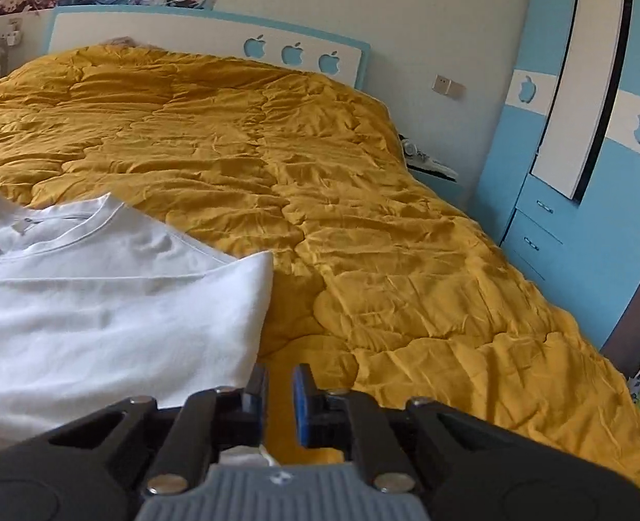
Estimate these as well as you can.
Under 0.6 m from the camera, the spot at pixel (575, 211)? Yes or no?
No.
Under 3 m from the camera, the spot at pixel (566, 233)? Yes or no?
Yes.
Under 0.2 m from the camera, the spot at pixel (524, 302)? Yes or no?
No.
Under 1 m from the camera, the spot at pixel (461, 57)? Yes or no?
No.
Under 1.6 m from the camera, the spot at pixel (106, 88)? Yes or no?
Yes.
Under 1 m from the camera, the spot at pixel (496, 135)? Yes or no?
No.
